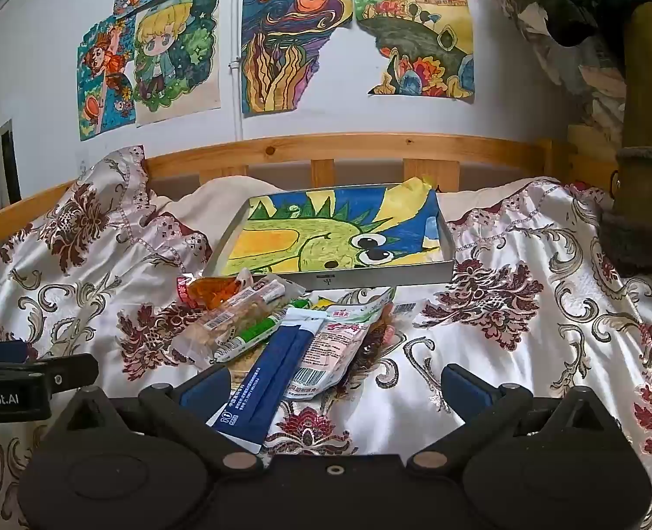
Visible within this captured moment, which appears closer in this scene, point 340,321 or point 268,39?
point 340,321

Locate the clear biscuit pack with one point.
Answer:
[232,319]

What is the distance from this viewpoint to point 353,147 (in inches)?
24.05

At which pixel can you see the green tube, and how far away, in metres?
(256, 332), 0.313 metres

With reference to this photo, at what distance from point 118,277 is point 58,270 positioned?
108mm

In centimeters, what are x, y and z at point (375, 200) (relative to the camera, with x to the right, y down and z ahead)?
(8.9, -11.8, 58.1)

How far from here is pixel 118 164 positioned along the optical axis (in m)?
0.536

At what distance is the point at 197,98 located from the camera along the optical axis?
25.91 inches

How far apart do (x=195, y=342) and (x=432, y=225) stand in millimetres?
372

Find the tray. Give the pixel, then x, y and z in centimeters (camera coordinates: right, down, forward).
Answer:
(384, 278), at (7.3, 1.6, 40.2)

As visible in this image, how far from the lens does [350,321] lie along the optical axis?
330 mm

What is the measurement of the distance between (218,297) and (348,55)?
56.1 cm

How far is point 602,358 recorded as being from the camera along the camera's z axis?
215 mm

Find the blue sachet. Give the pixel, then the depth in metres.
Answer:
(263,380), 0.254 metres

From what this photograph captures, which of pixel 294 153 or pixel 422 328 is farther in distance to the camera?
pixel 294 153

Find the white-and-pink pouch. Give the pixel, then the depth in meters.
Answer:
(332, 350), 0.291 meters

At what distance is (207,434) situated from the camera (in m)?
0.062

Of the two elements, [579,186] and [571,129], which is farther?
[571,129]

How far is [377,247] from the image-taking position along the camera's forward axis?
0.482m

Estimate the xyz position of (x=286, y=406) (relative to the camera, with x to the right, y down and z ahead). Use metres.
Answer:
(-0.032, 0.111, 0.238)

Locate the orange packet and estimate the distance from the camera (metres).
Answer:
[215, 293], 0.399 metres

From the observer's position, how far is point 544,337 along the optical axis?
0.850 ft

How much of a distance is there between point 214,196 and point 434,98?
499 mm
